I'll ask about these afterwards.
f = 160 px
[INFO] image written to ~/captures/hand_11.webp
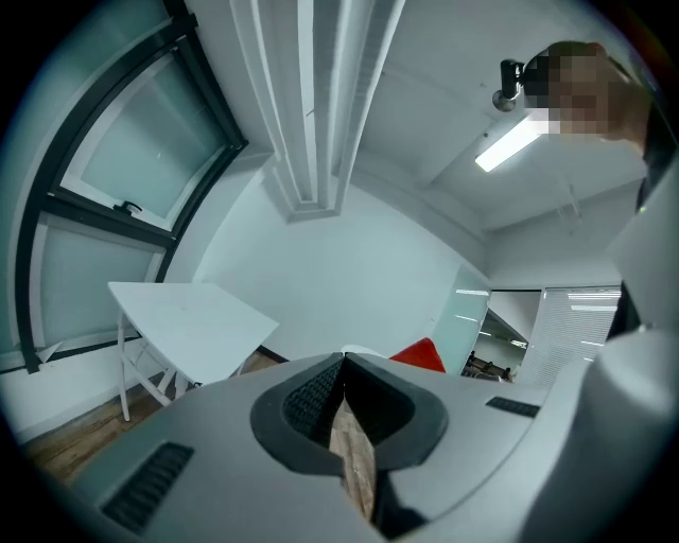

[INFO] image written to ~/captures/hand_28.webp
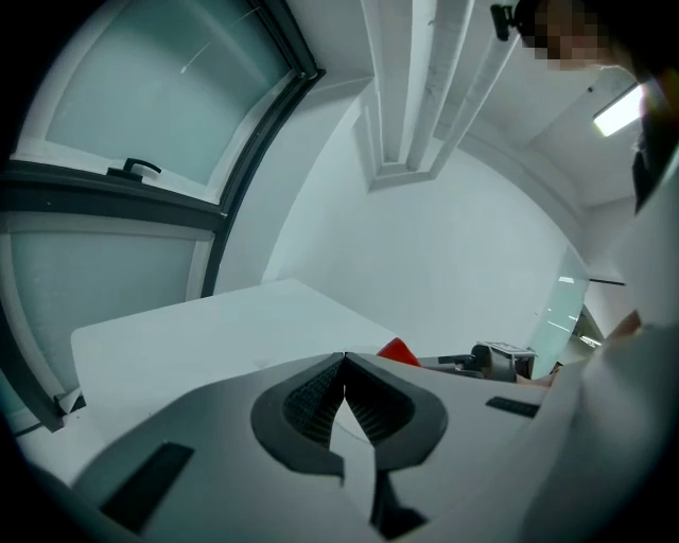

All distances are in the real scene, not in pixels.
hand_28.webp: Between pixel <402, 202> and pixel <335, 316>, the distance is 1.26 m.
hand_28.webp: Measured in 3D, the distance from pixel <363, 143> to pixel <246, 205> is 0.80 m.
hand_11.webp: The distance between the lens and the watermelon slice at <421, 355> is 0.13 m.
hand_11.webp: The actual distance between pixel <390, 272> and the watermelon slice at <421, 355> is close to 1.92 m.
